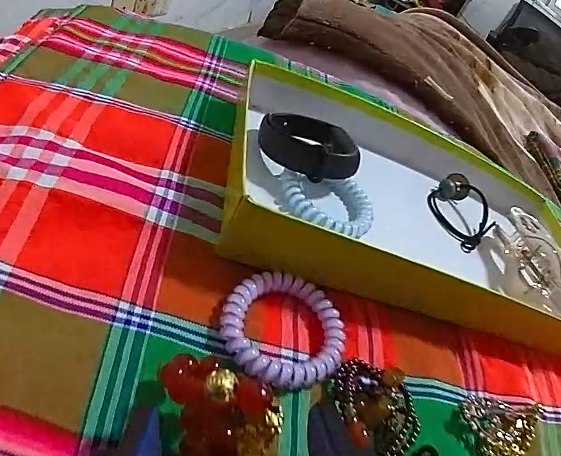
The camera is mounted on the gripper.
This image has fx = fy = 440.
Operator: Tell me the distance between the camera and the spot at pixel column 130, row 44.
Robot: 0.295 meters
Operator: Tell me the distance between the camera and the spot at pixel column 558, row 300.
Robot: 0.243 meters
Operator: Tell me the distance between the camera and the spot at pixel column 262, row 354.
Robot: 0.160 meters
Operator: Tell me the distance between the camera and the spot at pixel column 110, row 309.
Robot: 0.146 meters
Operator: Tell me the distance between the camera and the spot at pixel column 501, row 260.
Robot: 0.285 meters
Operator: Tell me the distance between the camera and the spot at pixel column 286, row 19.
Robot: 0.493 meters
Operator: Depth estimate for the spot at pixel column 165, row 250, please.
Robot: 0.174 meters
